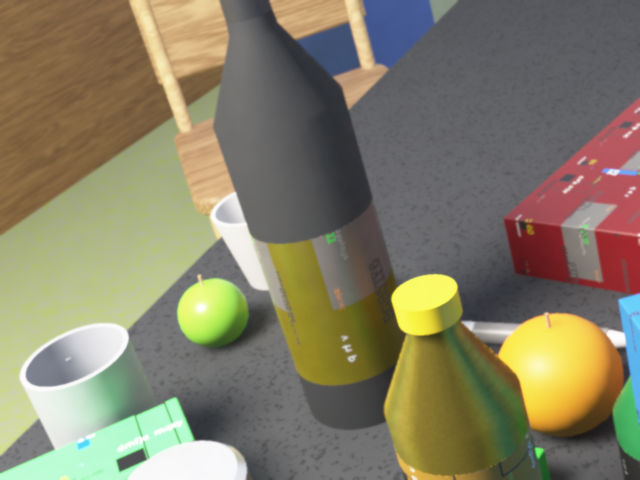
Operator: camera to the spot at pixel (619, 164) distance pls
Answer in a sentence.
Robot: It's about 0.836m away.
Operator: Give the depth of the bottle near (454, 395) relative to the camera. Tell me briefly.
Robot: Approximately 0.450m.
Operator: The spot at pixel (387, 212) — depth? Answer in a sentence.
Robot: That's 1.005m.
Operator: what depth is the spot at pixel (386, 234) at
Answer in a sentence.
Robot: Its depth is about 0.963m.
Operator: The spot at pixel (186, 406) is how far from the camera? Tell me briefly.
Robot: Close to 0.792m.
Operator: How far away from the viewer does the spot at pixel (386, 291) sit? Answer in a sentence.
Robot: The depth is 0.678m.
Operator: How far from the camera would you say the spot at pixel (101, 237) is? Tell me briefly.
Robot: Close to 2.801m.
